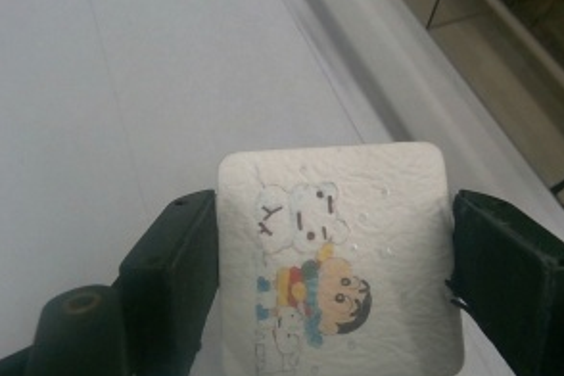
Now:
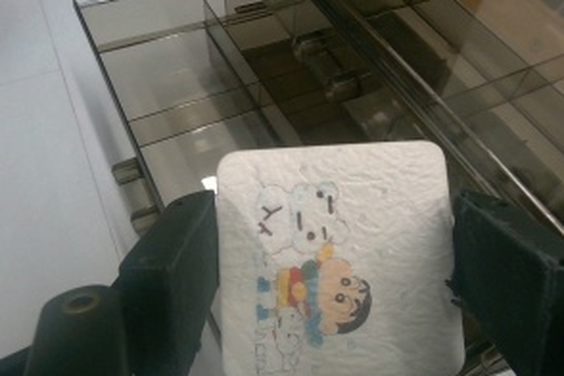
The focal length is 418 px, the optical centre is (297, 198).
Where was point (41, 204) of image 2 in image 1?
out of view
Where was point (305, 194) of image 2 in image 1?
moved
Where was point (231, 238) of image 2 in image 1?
moved
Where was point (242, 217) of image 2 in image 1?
moved
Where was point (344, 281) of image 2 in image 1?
moved
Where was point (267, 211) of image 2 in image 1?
moved
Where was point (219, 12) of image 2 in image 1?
out of view
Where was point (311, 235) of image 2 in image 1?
moved
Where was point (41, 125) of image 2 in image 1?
out of view
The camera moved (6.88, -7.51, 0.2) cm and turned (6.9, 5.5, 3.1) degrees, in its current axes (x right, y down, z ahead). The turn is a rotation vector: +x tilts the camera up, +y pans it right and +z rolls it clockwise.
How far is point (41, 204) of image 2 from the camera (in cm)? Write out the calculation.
In image 1: out of view, so can't triangulate
Depth by eye ≈ 21.3 cm
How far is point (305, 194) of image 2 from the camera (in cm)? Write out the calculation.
In image 1: it moved, so can't triangulate
Depth by eye ≈ 8.7 cm
